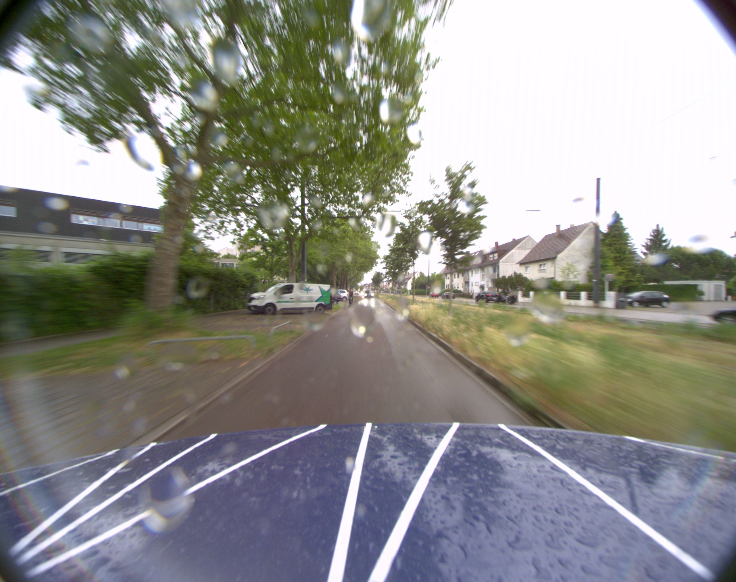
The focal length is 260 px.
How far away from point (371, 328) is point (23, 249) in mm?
20182

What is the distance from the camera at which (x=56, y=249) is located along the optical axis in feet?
50.2

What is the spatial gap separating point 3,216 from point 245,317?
37.0 m

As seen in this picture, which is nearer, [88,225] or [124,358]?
[124,358]

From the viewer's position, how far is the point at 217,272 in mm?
14880

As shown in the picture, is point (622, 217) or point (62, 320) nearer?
point (62, 320)

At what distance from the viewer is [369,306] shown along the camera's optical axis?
24782mm

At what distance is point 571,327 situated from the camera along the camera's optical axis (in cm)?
1237

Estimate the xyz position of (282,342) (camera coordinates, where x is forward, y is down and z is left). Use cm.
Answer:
(809, 152, 272)

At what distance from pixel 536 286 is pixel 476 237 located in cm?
2878

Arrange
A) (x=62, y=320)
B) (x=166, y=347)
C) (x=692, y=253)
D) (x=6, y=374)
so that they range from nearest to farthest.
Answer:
(x=6, y=374) → (x=166, y=347) → (x=62, y=320) → (x=692, y=253)

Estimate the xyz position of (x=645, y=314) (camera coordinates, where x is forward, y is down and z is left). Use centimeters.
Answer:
(1898, 154, -2026)

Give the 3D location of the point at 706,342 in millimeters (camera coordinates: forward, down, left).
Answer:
(8207, 1530, -10707)

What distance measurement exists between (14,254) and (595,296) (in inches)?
1495

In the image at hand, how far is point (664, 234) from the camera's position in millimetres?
52057

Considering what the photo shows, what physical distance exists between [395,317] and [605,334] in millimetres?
9649

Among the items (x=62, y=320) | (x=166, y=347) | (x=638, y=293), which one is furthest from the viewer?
(x=638, y=293)

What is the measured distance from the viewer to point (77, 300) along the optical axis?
801 centimetres

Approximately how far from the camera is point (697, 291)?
35640mm

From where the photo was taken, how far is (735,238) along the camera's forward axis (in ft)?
149

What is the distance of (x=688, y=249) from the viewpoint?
4406 centimetres

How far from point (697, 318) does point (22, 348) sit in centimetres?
3132

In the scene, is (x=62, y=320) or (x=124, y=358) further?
(x=62, y=320)
